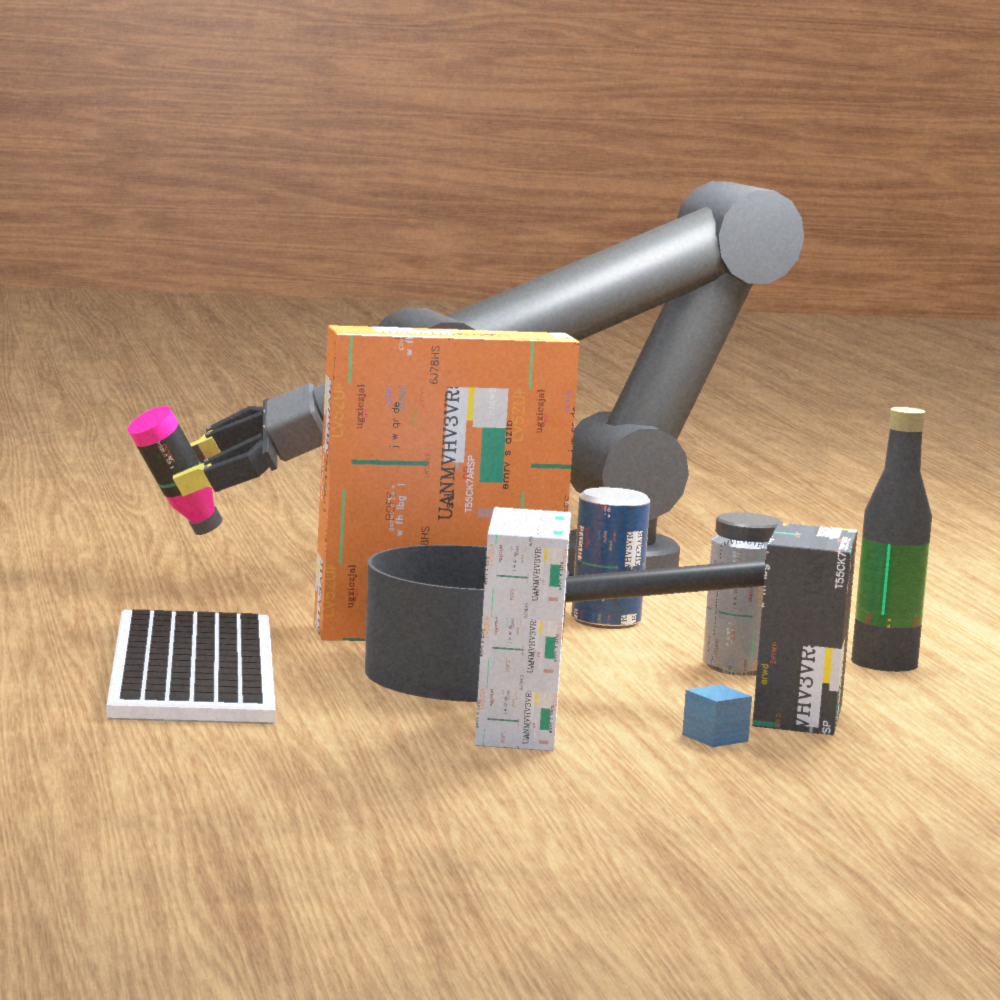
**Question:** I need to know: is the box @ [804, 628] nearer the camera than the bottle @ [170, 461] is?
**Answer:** yes

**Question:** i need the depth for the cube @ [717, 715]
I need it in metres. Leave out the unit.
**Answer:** 2.00

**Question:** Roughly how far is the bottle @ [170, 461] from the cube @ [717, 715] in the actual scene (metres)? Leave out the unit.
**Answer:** 0.65

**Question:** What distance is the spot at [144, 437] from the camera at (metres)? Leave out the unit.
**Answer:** 2.37

